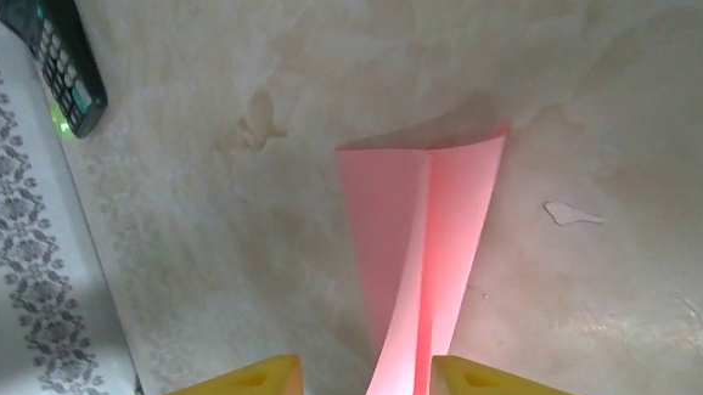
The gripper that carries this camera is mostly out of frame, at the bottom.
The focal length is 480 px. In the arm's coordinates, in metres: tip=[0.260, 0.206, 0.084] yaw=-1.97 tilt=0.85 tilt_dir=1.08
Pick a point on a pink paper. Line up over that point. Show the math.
Pink paper: at (416, 202)
Spot straight below the gripper: (557, 255)
Gap right in the image ~ -0.054 m
Gap up in the image ~ 0.001 m
Image right, in the arm's axes = (cos(yaw), sin(yaw)) = (cos(-1.97), sin(-1.97)) = (-0.389, -0.921)
Image up, in the arm's axes = (-sin(yaw), cos(yaw)) = (0.921, -0.389)
Move = gap right * image right + gap up * image up = -0.054 * (-0.389, -0.921) + 0.001 * (0.921, -0.389) = (0.022, 0.049) m
New position = tip + move = (0.260, 0.206) + (0.022, 0.049) = (0.282, 0.255) m
Length of the move = sqrt(0.022**2 + 0.049**2) = 0.054 m
Lined up already (within 0.02 m)? 0.054 >= 0.02, so no
